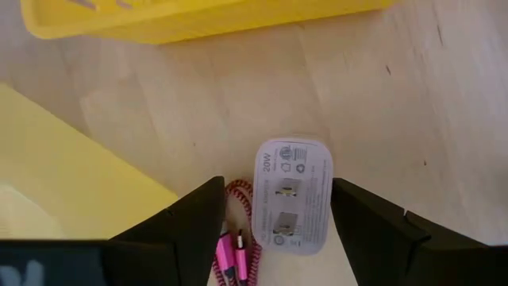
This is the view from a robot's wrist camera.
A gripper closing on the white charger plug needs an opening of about 2.8 cm.
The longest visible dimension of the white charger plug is 4.2 cm.
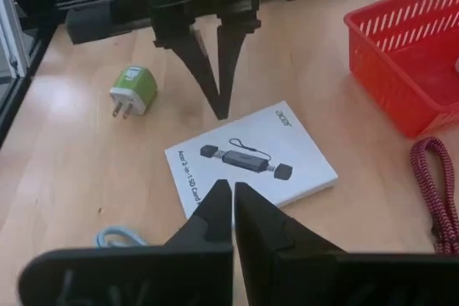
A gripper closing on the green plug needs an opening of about 3.8 cm.
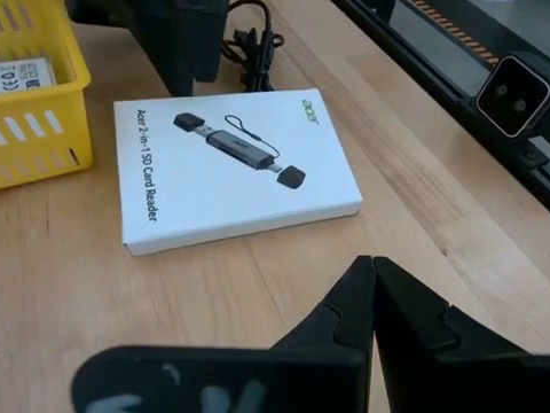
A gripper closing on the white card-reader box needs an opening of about 11.5 cm.
